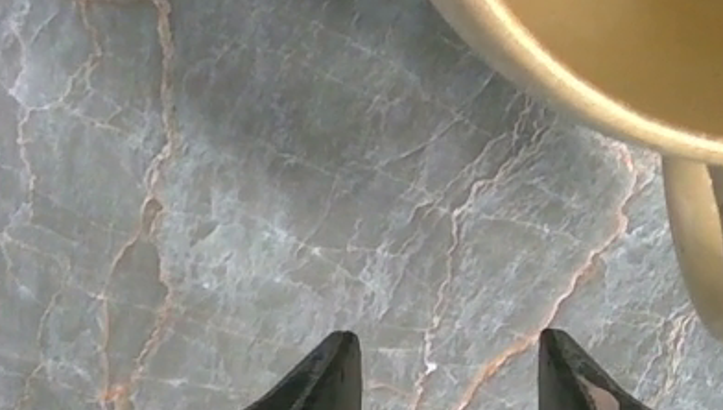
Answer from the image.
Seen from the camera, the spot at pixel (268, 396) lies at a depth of four inches.
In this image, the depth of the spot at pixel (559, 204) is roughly eight inches.
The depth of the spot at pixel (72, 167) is nine inches.
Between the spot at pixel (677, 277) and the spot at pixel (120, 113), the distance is six inches.
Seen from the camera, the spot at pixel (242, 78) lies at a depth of eight inches.
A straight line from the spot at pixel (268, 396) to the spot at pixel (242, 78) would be four inches long.
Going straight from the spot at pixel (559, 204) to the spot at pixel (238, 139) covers three inches.
